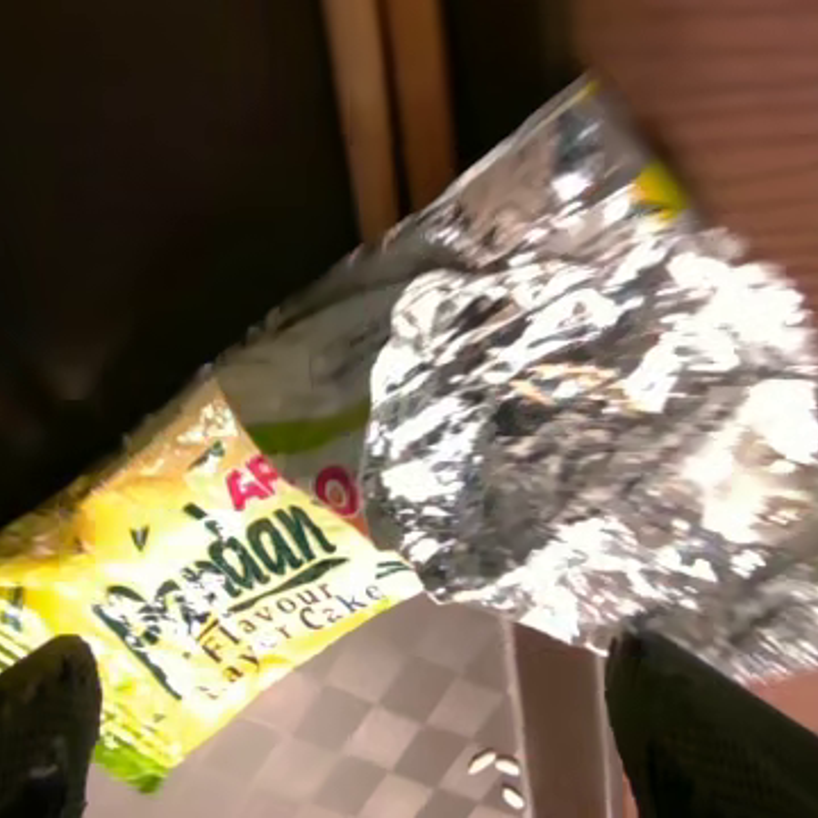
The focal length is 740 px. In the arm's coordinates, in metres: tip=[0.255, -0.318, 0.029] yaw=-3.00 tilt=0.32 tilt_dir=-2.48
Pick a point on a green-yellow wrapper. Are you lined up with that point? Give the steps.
Green-yellow wrapper: pixel (169, 578)
Where the gripper would land: (319, 607)
Gap right in the picture ≈ -0.021 m
Gap up in the picture ≈ 0.006 m
Picture right, in the arm's axes = (cos(yaw), sin(yaw)) = (cos(-3.00), sin(-3.00)) = (-0.990, -0.141)
Picture up, in the arm's axes = (-sin(yaw), cos(yaw)) = (0.141, -0.990)
Move = gap right · picture right + gap up · picture up = -0.021 · (-0.990, -0.141) + 0.006 · (0.141, -0.990) = (0.022, -0.003) m
New position = tip + move = (0.255, -0.318) + (0.022, -0.003) = (0.277, -0.321) m
Length of the move = √(0.022² + (-0.003)²) = 0.022 m
Lined up (within 0.02 m)? 0.022 ≥ 0.02, so no
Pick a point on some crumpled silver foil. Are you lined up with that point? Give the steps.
Crumpled silver foil: pixel (601, 432)
Where the gripper would land: (319, 607)
Gap right in the picture ≈ 0.039 m
Gap up in the picture ≈ 0.027 m
Picture right, in the arm's axes = (cos(yaw), sin(yaw)) = (cos(-3.00), sin(-3.00)) = (-0.990, -0.141)
Picture up, in the arm's axes = (-sin(yaw), cos(yaw)) = (0.141, -0.990)
Move = gap right · picture right + gap up · picture up = 0.039 · (-0.990, -0.141) + 0.027 · (0.141, -0.990) = (-0.035, -0.032) m
New position = tip + move = (0.255, -0.318) + (-0.035, -0.032) = (0.220, -0.350) m
Length of the move = √((-0.035)² + (-0.032)²) = 0.047 m
Lined up (within 0.02 m)? 0.047 ≥ 0.02, so no
